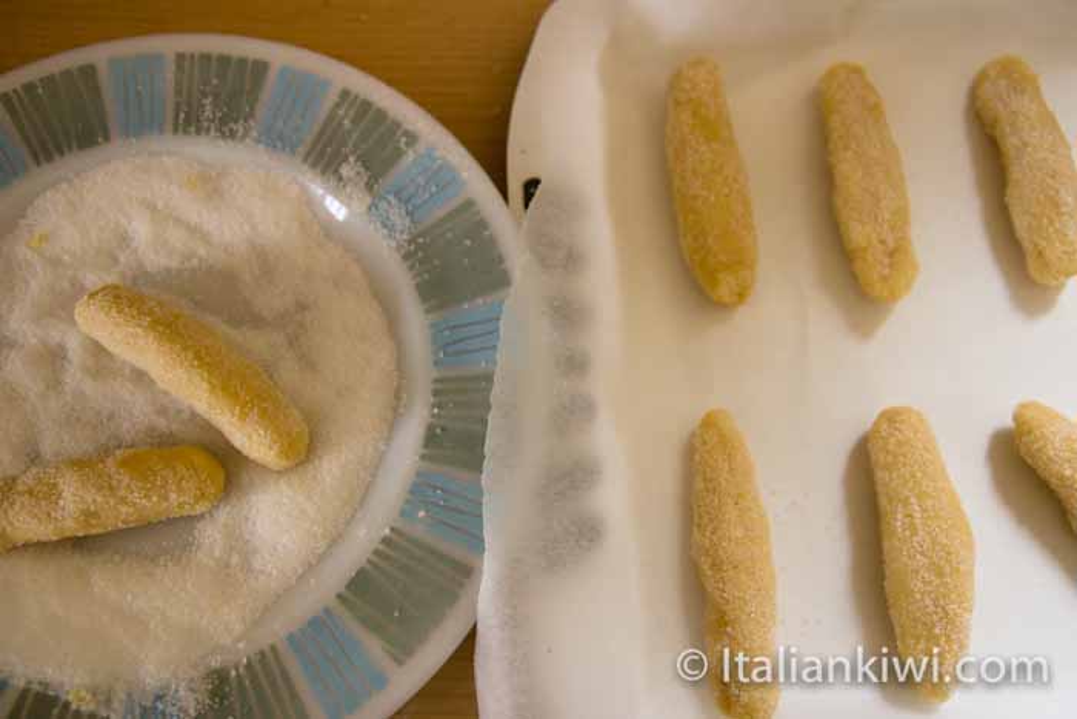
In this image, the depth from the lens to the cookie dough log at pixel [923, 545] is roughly 37.4 centimeters.
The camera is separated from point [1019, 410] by 39.6 centimeters.
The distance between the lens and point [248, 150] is 40.1 centimeters.
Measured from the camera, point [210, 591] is 36.6 centimeters away.
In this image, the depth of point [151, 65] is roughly 40.2 centimeters.
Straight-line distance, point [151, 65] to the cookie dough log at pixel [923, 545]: 28.1 centimeters.
